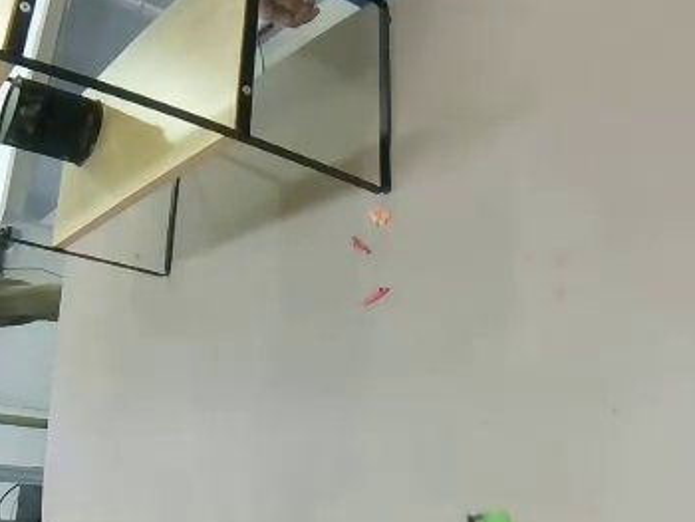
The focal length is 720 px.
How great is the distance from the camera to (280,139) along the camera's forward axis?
2.504ft

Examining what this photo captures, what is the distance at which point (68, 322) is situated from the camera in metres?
1.15

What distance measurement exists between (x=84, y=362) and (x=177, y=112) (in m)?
0.69

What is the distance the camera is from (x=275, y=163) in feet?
2.51

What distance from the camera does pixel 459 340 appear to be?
0.53 metres

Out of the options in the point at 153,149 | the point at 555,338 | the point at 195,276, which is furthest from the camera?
the point at 195,276

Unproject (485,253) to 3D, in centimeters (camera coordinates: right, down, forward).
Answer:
(10.4, -0.7, 52.8)

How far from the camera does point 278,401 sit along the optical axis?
0.67m

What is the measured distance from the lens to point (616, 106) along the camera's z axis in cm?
46.6

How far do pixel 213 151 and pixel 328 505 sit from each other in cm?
31.3

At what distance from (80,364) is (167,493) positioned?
37.6 cm

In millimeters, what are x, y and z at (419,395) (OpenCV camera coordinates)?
(58, 104, 546)

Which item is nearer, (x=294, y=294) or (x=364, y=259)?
(x=364, y=259)

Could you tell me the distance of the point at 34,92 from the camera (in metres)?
0.73

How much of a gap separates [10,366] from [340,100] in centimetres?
375.5

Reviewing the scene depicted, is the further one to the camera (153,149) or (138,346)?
(138,346)

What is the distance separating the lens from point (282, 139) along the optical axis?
763mm

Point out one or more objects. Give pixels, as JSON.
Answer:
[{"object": "shelf", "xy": [169, 96]}]
